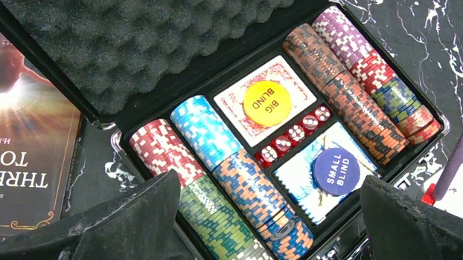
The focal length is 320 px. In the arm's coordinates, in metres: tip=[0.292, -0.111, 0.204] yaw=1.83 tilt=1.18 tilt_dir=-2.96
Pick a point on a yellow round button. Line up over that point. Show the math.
Yellow round button: pixel (266, 99)
Spot straight below the gripper: (239, 210)
Error right in the image: about 0.023 m
Error up in the image: about 0.111 m
Image right, in the arm's axes = (cos(yaw), sin(yaw)) = (cos(1.83), sin(1.83)) = (-0.256, 0.967)
Image up, in the arm's axes = (-sin(yaw), cos(yaw)) = (-0.967, -0.256)
Move = error right * image right + error up * image up = 0.023 * (-0.256, 0.967) + 0.111 * (-0.967, -0.256) = (-0.113, -0.006) m
New position = tip + move = (0.292, -0.111) + (-0.113, -0.006) = (0.179, -0.117) m
Distance to move = sqrt((-0.113)^2 + (-0.006)^2) = 0.113 m
Lined up already (within 0.02 m)? 0.113 >= 0.02, so no
